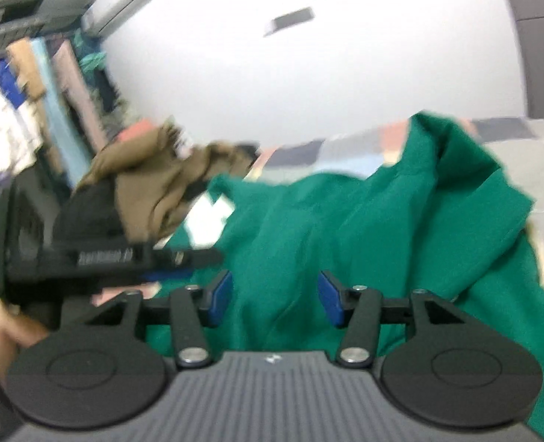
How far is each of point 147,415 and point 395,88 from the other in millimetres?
1786

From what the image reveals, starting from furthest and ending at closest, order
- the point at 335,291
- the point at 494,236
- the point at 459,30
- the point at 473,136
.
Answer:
the point at 459,30 → the point at 473,136 → the point at 494,236 → the point at 335,291

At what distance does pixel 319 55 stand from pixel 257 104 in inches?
21.47

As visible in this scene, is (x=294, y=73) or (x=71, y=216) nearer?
(x=71, y=216)

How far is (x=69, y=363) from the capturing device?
0.04 m

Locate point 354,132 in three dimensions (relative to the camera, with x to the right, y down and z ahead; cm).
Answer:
(53.6, -57.4, 164.9)

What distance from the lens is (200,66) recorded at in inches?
66.67

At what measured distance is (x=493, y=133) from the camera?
1.515ft

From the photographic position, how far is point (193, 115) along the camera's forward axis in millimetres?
1927

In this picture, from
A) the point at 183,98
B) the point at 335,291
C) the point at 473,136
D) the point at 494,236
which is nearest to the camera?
the point at 335,291

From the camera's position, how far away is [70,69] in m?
1.21

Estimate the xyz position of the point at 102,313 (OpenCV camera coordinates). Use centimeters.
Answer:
(-5.5, 3.0, 7.2)

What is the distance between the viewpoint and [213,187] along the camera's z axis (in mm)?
455

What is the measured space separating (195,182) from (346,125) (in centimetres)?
122.9

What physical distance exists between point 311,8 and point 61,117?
5.596ft

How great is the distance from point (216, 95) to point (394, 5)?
1.37 m

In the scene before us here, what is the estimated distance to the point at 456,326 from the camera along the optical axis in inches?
2.33

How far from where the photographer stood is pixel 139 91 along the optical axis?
1.94 metres

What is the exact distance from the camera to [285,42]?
57.27 inches

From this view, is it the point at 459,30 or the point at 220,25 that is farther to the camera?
the point at 220,25

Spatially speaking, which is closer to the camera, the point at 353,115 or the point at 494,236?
the point at 494,236

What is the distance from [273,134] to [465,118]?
1330mm

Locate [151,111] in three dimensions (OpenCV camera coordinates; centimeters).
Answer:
(-102.2, -91.8, 200.7)
